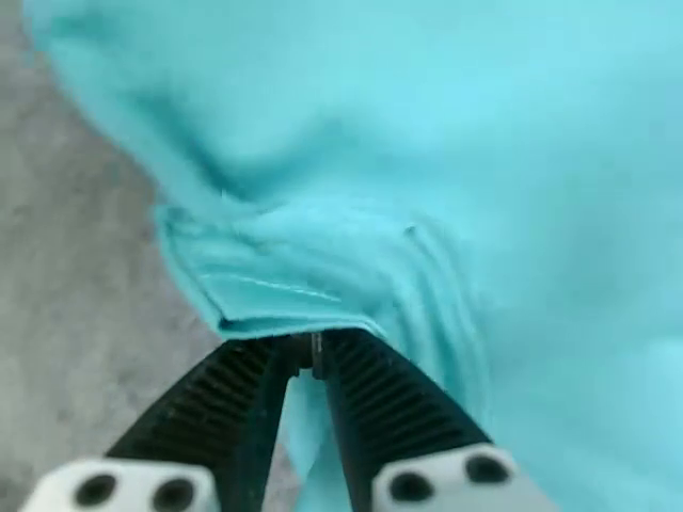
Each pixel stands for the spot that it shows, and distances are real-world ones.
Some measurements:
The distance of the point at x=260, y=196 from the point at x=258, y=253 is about 15mm.
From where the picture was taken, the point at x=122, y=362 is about 166mm away.
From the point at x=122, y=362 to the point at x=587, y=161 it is 154mm.
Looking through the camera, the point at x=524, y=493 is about 72mm away.
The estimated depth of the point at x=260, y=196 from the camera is 125mm.
